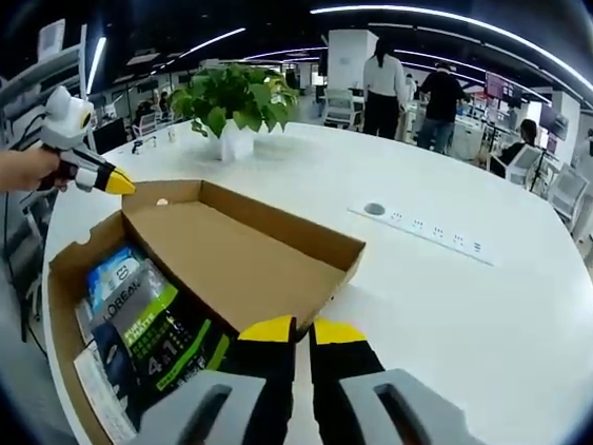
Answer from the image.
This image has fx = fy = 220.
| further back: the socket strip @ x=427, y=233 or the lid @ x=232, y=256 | socket strip |
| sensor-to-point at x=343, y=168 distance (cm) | 56 |
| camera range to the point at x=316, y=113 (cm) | 423 |
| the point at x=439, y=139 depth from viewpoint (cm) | 209 |
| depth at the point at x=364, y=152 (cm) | 68 |
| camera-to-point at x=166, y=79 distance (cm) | 452 |
